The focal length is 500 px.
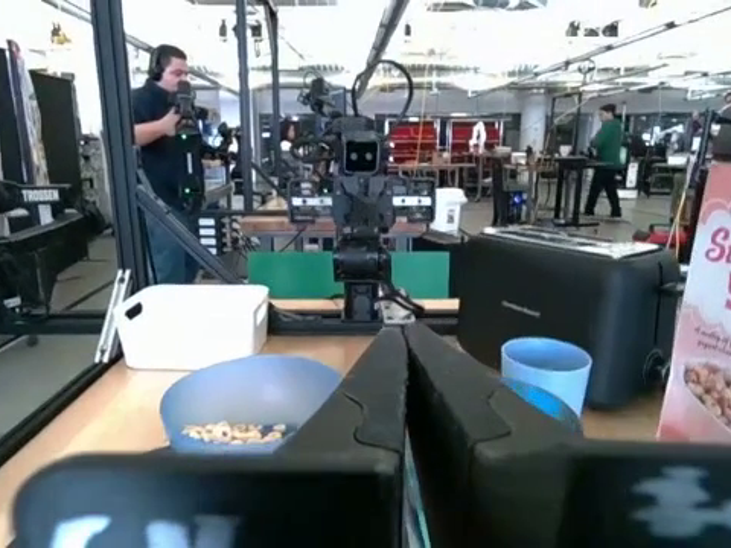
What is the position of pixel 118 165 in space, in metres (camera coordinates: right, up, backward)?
(-0.373, 0.164, -0.722)

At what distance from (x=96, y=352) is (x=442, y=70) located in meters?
4.93

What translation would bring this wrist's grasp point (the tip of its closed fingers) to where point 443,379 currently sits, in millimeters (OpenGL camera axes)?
(7, 1, 32)

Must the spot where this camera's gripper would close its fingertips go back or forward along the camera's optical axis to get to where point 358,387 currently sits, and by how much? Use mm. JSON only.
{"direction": "back", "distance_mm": 34}

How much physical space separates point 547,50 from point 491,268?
508.8cm

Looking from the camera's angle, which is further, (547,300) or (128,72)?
(128,72)

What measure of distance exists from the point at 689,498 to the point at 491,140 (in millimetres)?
5428

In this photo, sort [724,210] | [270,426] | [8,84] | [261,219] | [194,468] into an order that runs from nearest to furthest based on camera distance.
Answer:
[194,468], [724,210], [270,426], [261,219], [8,84]

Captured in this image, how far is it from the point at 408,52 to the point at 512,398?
17.475 ft

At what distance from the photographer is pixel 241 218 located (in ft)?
7.03

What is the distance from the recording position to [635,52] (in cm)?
489.7

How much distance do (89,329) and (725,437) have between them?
0.85 meters

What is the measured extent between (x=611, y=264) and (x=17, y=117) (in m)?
3.89

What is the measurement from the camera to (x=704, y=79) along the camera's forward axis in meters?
4.89

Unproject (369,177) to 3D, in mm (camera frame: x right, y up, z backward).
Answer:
(4, 117, -598)

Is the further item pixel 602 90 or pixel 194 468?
pixel 602 90

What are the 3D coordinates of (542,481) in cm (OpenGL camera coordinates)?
(1.5, -1.8, -4.3)

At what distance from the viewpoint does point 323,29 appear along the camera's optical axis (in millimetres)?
4672

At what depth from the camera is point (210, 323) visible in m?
0.65

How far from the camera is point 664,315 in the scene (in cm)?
54.4

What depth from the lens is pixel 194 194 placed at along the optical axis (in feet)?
7.21

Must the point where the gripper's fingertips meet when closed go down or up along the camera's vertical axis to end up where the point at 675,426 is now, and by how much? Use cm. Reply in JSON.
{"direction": "down", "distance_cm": 11.2}

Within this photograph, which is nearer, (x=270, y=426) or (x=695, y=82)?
(x=270, y=426)

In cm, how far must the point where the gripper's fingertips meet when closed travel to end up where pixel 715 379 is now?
38.9

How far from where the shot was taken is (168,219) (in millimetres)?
758

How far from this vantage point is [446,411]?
2.74 inches

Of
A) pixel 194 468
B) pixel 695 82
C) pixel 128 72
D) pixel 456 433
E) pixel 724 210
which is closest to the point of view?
pixel 194 468
